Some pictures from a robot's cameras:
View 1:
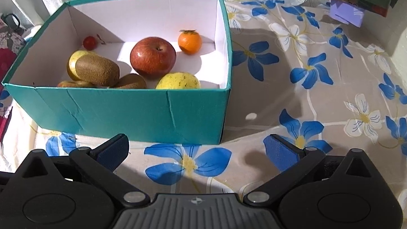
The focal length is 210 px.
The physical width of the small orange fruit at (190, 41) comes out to 1.7 inches.
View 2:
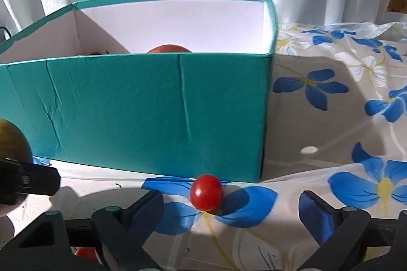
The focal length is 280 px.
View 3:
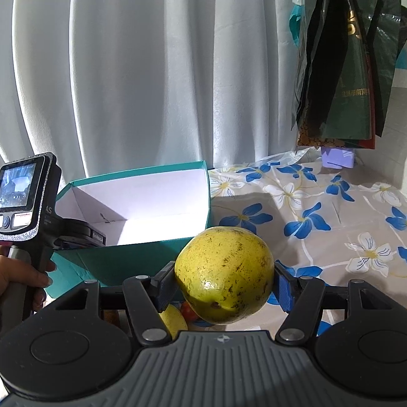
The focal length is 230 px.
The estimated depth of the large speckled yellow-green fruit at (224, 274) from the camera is 4.0 inches.
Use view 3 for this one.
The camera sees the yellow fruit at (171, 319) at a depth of 8.8 inches.
